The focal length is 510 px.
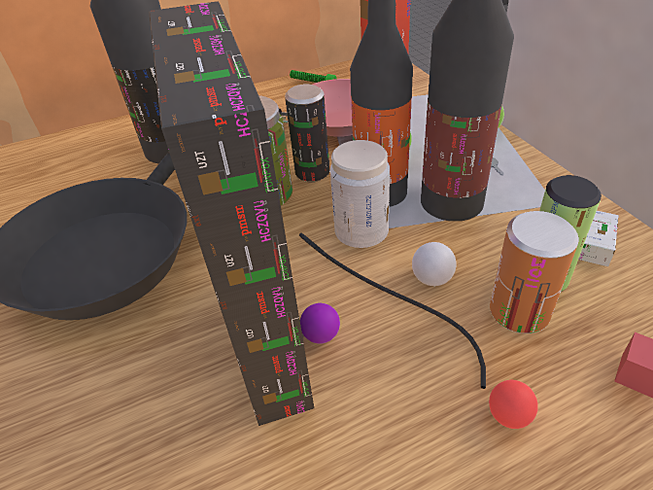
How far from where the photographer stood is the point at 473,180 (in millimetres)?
637

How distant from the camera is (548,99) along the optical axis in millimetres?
1155

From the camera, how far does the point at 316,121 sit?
0.698m

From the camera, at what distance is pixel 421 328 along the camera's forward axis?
1.828 ft

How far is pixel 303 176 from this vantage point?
760 mm

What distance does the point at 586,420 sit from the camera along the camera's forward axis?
46.5 centimetres

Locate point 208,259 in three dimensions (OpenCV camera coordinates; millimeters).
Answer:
(-76, 9, 338)

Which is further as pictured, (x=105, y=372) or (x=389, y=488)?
(x=105, y=372)

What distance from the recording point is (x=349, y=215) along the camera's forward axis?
616mm

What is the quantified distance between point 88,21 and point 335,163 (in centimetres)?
63.2

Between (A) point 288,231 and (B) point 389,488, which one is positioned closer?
(B) point 389,488

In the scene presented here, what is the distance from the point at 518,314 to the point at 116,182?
556 mm

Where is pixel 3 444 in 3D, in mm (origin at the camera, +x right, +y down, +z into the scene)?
(-302, 187, 496)

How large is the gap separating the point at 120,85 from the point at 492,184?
1.833ft

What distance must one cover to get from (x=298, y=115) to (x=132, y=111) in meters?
0.267

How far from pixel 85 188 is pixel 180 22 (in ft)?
1.373

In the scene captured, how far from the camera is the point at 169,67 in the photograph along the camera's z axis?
0.325 m

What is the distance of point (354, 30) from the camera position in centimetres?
115.1

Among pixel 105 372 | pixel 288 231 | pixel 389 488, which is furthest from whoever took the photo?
pixel 288 231

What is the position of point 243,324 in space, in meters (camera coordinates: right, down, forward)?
(-0.062, 0.060, 0.388)

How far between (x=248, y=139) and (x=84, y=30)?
0.822 meters

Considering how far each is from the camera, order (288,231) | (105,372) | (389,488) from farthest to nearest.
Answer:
1. (288,231)
2. (105,372)
3. (389,488)
